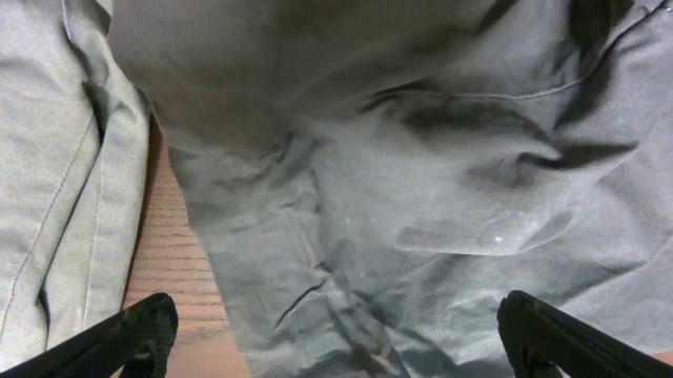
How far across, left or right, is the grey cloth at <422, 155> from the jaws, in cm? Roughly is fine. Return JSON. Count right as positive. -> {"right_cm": 5}
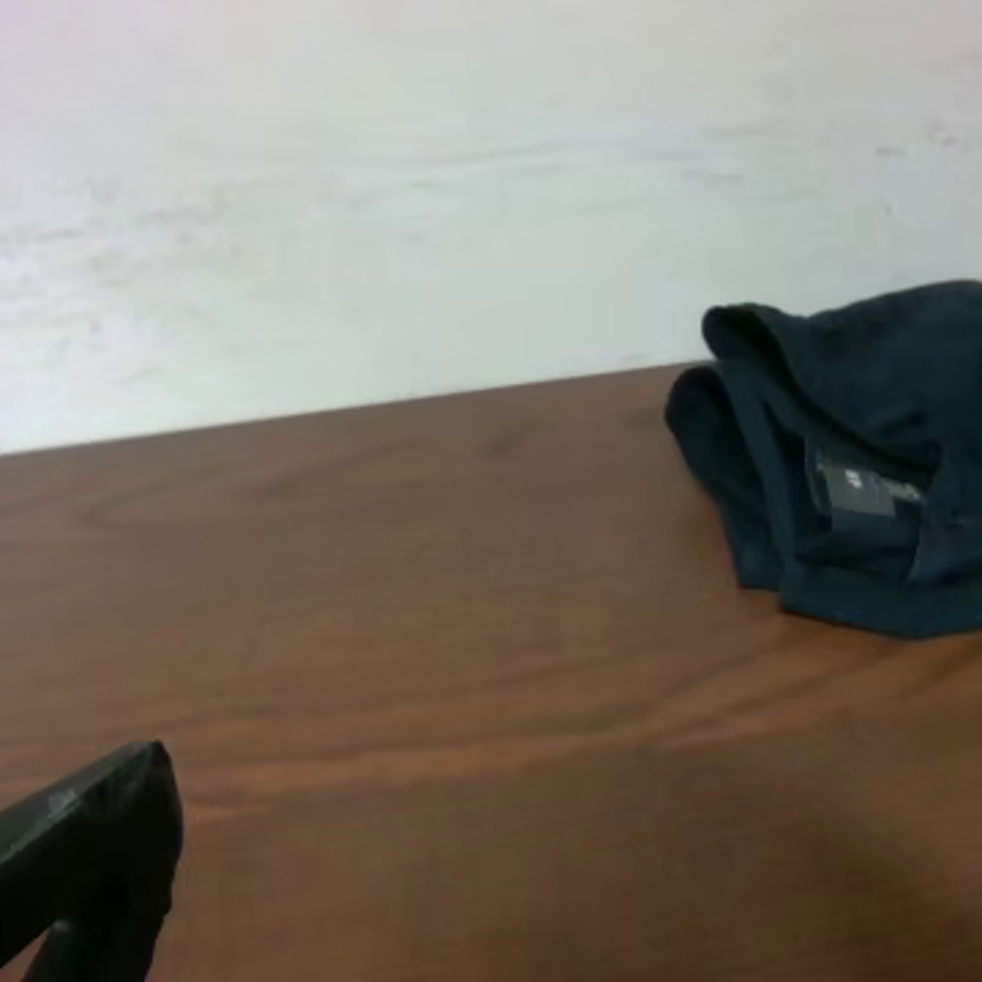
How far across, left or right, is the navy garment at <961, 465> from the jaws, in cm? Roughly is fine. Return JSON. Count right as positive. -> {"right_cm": 17}
